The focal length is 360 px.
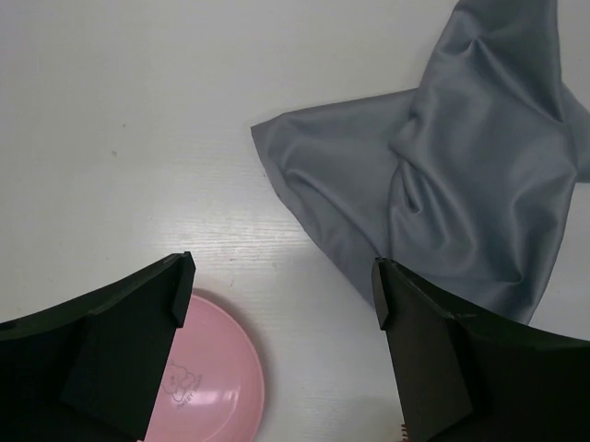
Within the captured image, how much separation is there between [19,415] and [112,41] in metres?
0.444

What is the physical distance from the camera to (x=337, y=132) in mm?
381

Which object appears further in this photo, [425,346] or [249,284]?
[249,284]

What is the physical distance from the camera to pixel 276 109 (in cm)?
38.9

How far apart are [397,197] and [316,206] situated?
8.4 cm

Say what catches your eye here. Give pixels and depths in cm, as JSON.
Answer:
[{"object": "crumpled grey cloth", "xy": [442, 184], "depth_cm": 36.7}]

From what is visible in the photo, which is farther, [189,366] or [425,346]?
[189,366]

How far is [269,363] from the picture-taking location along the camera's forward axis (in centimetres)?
37.7

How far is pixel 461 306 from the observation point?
9.3cm

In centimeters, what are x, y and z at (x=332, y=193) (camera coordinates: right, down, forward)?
(3.9, -3.2, 37.7)

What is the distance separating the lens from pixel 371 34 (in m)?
0.386

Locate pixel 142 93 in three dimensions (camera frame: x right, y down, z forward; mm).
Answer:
(-170, -146, 400)

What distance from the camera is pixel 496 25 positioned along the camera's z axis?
0.354 m

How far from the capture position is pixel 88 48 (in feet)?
1.334

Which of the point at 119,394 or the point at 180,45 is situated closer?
the point at 119,394

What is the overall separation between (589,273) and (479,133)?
0.177 m

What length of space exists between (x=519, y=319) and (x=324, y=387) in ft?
0.667

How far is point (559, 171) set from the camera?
0.358m
